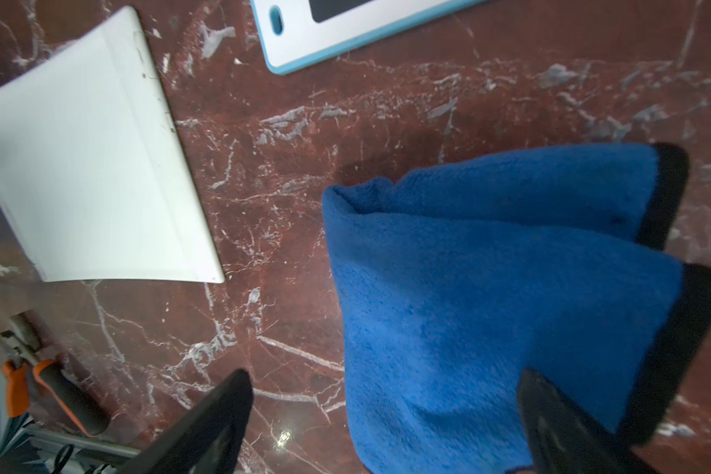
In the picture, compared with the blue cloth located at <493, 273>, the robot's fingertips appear lower.
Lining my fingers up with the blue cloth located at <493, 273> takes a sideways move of 4 cm right.
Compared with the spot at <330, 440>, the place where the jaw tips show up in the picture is higher.
